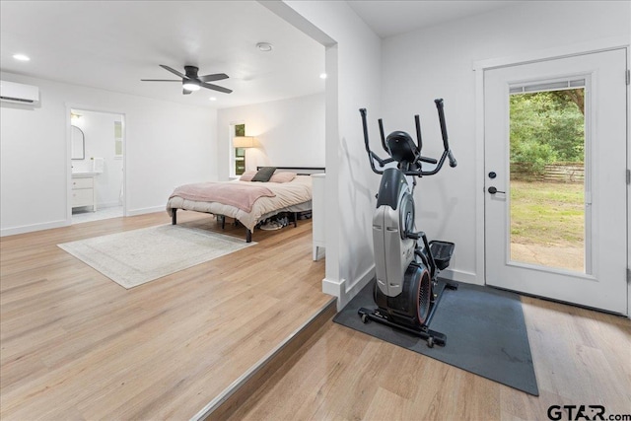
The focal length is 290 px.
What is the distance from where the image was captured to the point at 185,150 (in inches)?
274

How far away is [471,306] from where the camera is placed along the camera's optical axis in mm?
2318

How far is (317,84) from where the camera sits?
518 centimetres

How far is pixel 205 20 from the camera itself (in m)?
2.82

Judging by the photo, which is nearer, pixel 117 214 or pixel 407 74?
pixel 407 74

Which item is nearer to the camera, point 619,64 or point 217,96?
point 619,64

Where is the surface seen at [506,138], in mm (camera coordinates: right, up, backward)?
(1628, 614, -2488)

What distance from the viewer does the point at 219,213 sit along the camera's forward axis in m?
4.27

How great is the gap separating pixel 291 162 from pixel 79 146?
509 centimetres

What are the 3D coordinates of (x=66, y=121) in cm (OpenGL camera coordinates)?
(-426, 152, -499)

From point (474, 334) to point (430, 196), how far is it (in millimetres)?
1329

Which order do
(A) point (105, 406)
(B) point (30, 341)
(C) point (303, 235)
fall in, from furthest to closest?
(C) point (303, 235)
(B) point (30, 341)
(A) point (105, 406)

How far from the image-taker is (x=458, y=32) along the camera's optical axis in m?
2.60

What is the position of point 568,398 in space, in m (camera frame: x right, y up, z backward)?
(1.24, -0.92, -1.42)

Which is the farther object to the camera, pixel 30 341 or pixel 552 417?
pixel 30 341

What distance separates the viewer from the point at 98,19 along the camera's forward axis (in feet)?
9.15

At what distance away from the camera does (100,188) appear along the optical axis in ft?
23.8

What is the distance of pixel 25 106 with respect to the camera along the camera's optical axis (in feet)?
14.9

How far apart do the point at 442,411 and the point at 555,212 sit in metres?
1.95

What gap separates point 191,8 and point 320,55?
1.68m

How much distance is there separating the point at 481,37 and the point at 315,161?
3.89m

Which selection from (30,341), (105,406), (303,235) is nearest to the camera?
(105,406)

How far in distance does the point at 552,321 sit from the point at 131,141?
6.98m
